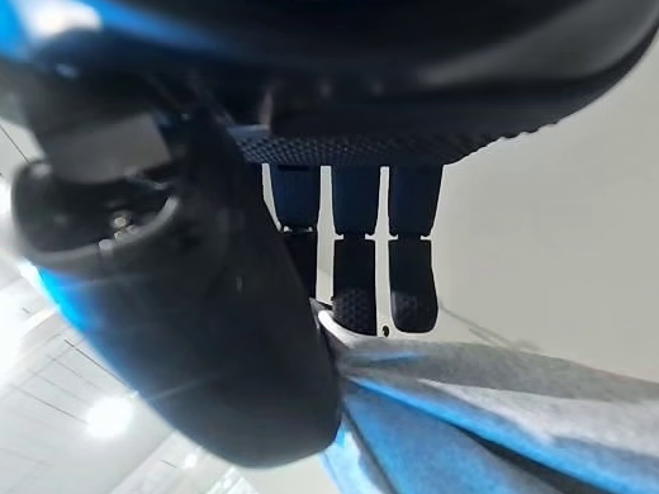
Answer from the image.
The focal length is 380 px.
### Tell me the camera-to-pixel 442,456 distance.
2.9 in

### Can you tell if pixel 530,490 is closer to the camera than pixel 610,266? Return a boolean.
true

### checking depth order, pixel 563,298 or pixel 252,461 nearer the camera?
pixel 252,461

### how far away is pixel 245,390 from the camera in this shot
2.8 in

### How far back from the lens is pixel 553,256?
24.1 in

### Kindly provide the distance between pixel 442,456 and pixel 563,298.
26.4 in

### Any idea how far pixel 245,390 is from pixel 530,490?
2.2 in

